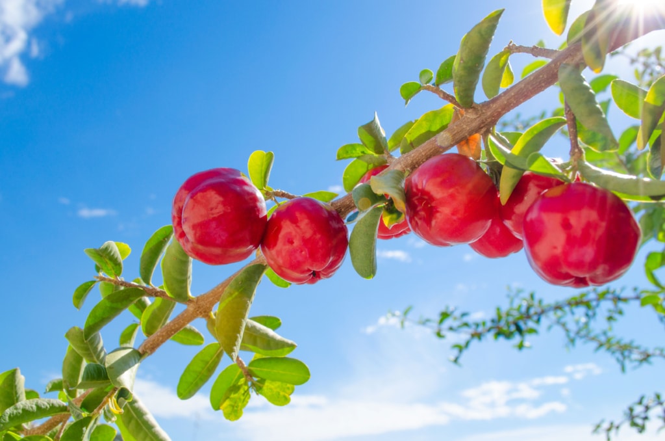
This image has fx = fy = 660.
Of the red fruit seen at (580,236) and the green leaf seen at (237,308), the one in front from the camera's view is the red fruit.
The range from the camera to point (628,8) is 13.6 cm.
The distance between the lens and point (557,196) is 13.5 cm.
Point (490,116) is farther from the camera than point (563,205) by 2.1 cm.
The distance of the green leaf seen at (237,308) from the red fruit seen at (580,236) is about 8.1 cm.
